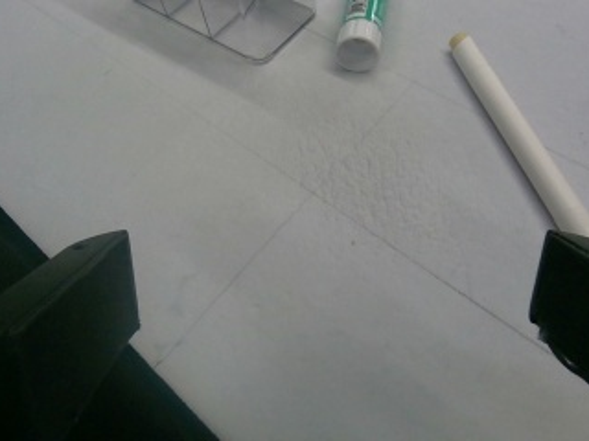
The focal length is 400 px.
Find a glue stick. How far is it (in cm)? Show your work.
Position in the image: (359, 39)
Edge pixels: (338, 31), (382, 37)
Size in pixels = √((382 − 338)² + (37 − 31)²) = 44 px
True size ≈ 2.4 cm
Distance from the camera = focal length × true size ÷ size in pixels = 400 × 2.4 ÷ 44 = 21.8 cm
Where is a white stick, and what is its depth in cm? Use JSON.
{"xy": [573, 221], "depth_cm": 17.4}
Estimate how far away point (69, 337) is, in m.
0.065
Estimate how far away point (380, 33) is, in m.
0.221
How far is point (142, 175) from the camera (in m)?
0.218
